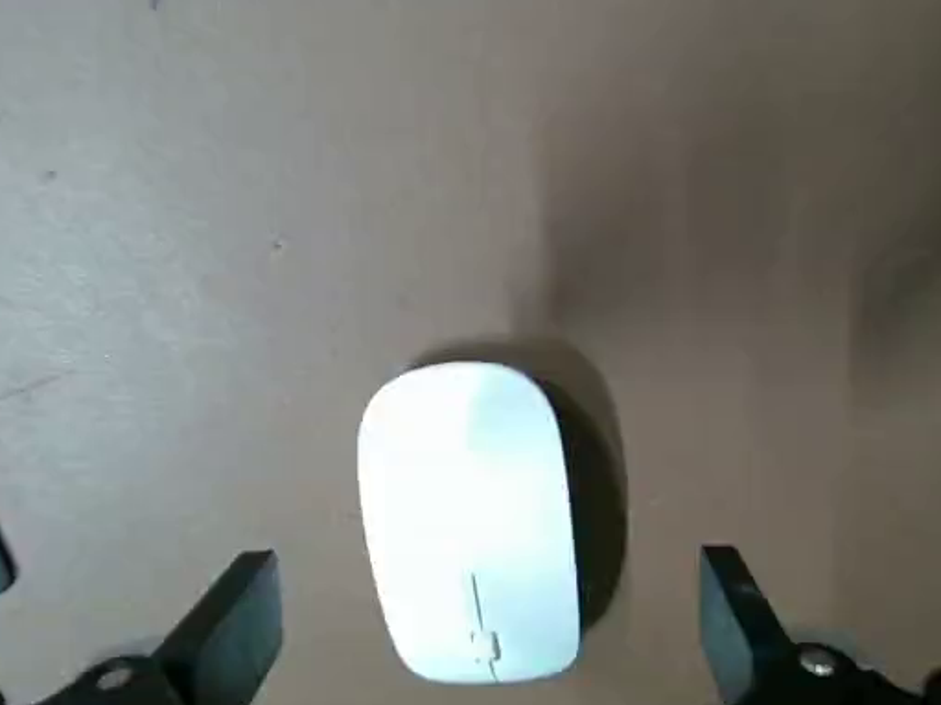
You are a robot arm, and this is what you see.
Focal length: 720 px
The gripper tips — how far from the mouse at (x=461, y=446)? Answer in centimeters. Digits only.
4.7
